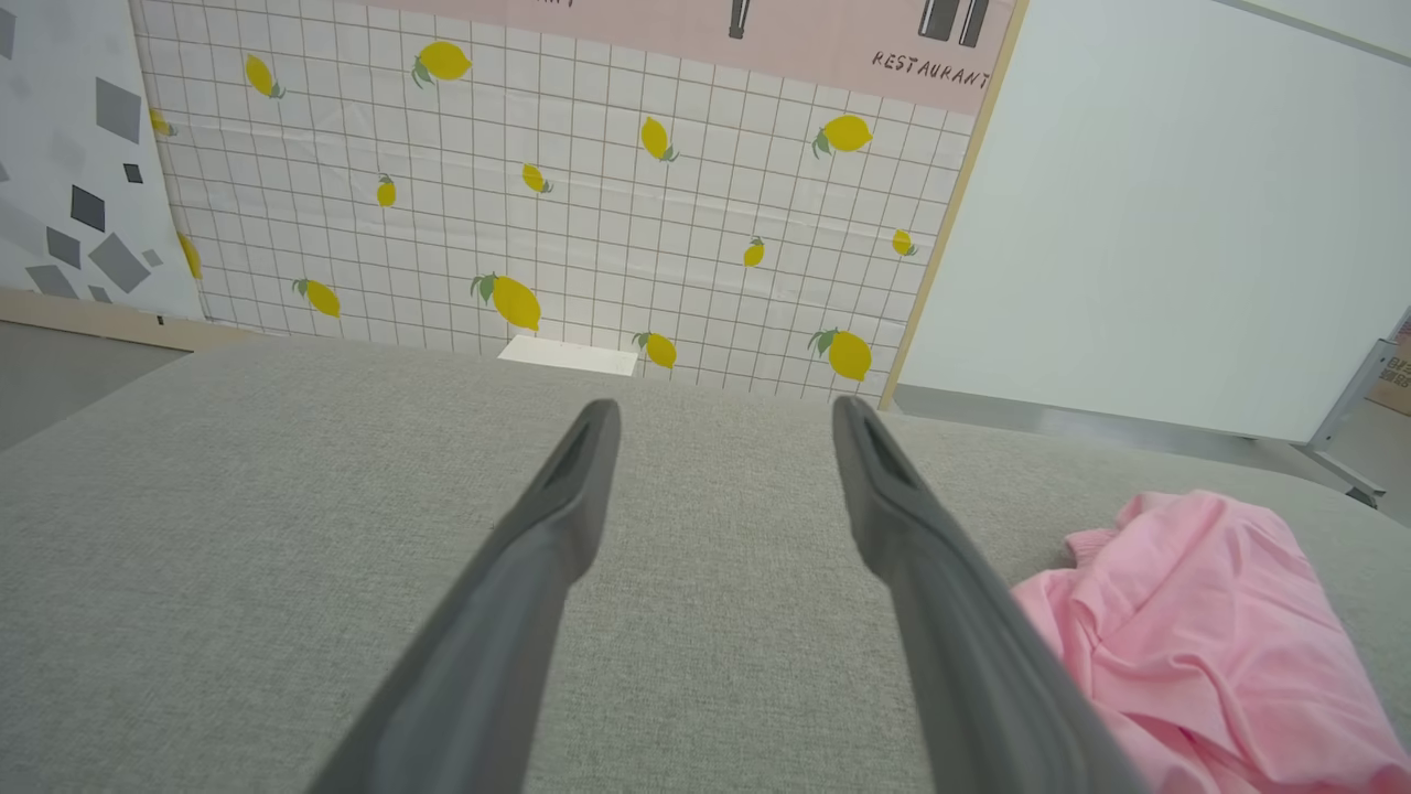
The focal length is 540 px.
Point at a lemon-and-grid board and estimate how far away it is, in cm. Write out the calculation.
Position in the image: (458, 183)
Endpoints: (161, 149), (932, 244)
Size in pixels = √((932 - 161)² + (244 - 149)²) = 777 px
Real size ≈ 124.4 cm
Distance from the camera = focal length · real size / size in pixels = 540 · 124.4 / 777 = 86.5 cm
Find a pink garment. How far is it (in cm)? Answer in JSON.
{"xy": [1187, 624], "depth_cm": 20.6}
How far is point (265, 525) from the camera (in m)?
0.248
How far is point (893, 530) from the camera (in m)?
0.077
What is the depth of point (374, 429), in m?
0.323
